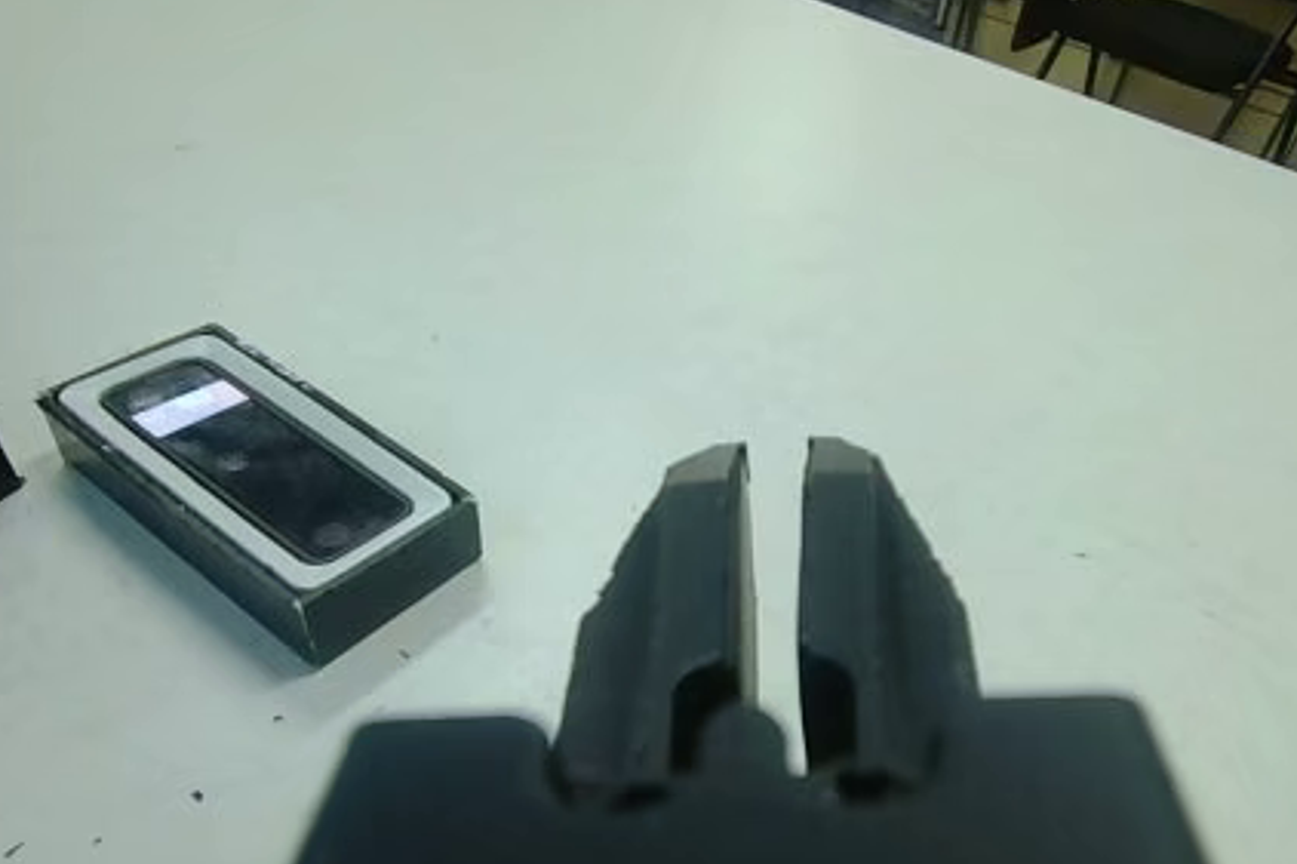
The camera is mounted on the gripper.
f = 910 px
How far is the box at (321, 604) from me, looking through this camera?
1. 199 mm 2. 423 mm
1. 199 mm
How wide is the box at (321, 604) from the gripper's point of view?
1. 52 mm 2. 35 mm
1. 52 mm
